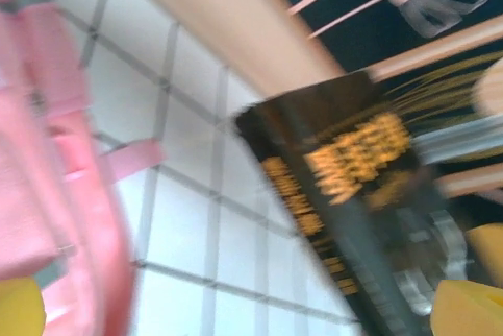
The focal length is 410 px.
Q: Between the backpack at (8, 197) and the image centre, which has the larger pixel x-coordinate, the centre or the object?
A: the centre
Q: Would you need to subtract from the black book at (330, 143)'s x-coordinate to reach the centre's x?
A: yes
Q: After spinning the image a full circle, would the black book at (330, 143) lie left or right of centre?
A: right
